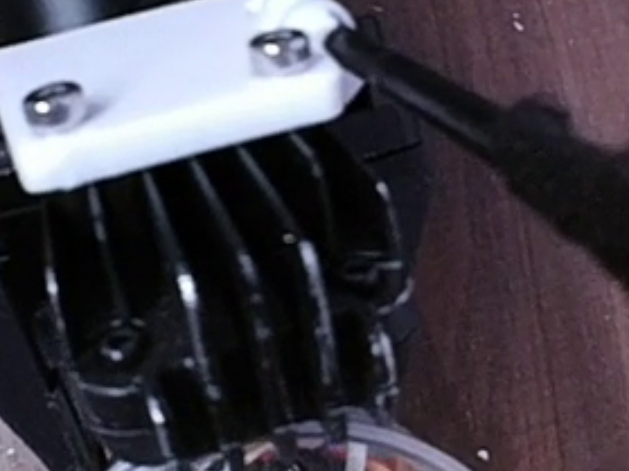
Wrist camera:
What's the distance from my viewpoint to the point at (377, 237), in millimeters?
75 mm
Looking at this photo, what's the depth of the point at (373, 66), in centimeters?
7.9 cm
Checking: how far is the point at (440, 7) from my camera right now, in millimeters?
226 mm
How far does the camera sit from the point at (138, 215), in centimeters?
7.6 cm
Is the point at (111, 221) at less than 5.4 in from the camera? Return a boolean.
true
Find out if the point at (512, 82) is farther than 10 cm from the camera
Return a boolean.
true
